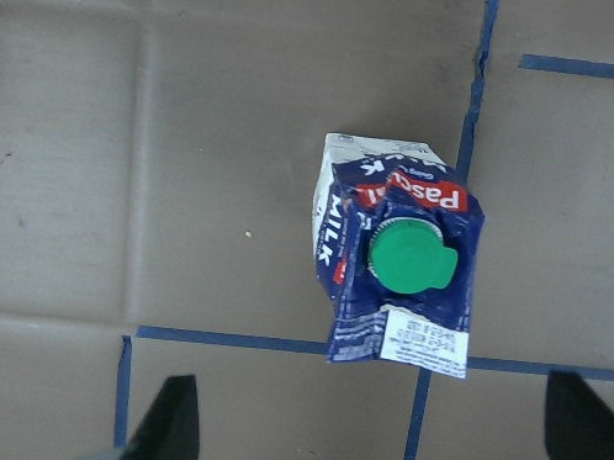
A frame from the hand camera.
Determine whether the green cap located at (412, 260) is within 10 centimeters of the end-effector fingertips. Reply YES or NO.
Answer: YES
